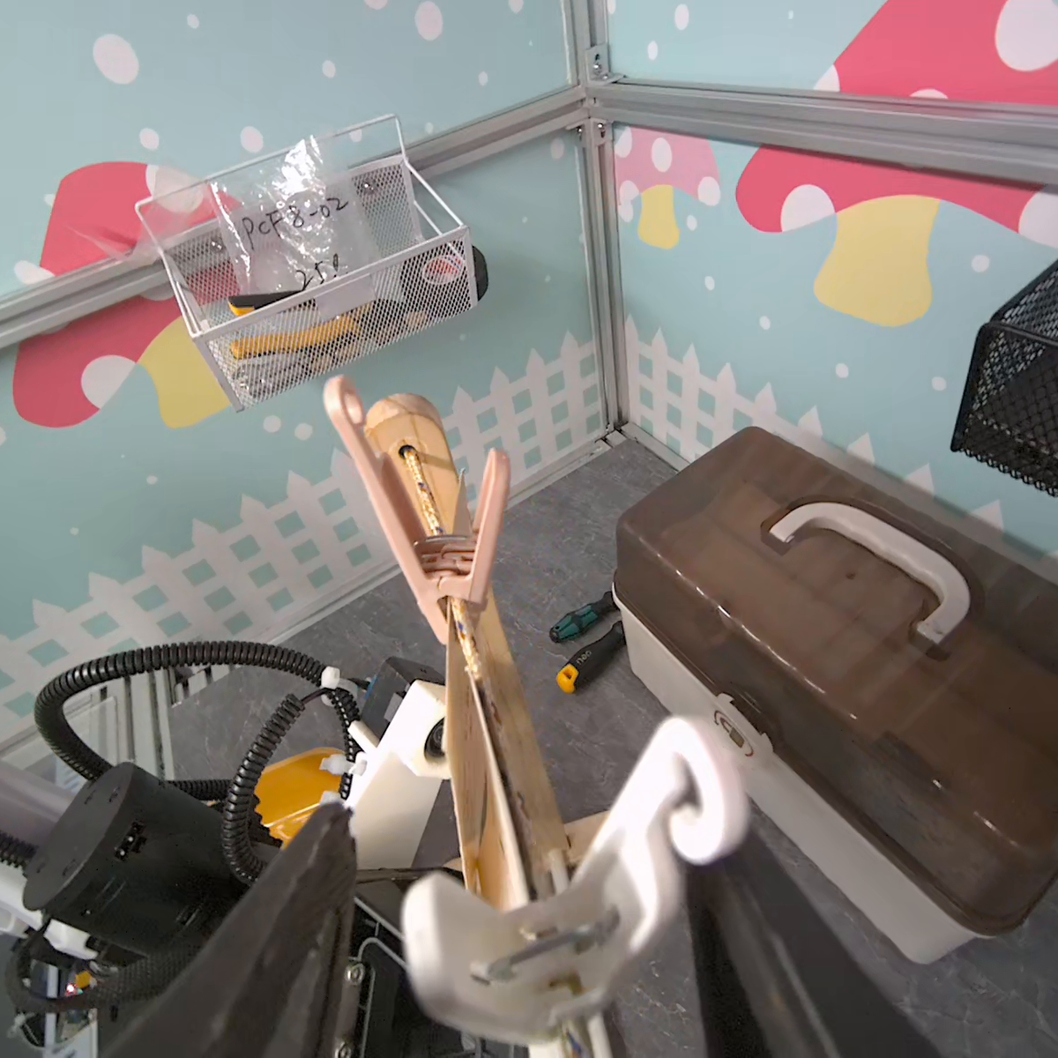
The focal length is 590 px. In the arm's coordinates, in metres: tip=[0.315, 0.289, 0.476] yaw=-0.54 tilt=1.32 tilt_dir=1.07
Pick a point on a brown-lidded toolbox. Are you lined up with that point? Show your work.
Brown-lidded toolbox: at (940, 711)
Going straight down, the gripper lands: below the picture
Gap right in the picture: about 0.207 m
Gap up in the picture: about 0.149 m
Picture right, in the arm's axes = (cos(yaw), sin(yaw)) = (cos(-0.54), sin(-0.54)) = (0.858, -0.514)
Picture up, in the arm's axes = (-sin(yaw), cos(yaw)) = (0.514, 0.858)
Move = gap right * picture right + gap up * picture up = 0.207 * (0.858, -0.514) + 0.149 * (0.514, 0.858) = (0.254, 0.021) m
Target = tip + move = (0.315, 0.289) + (0.254, 0.021) = (0.569, 0.310) m
Distance to move = sqrt(0.254^2 + 0.021^2) = 0.255 m
Lined up (within 0.02 m)? 0.255 >= 0.02, so no
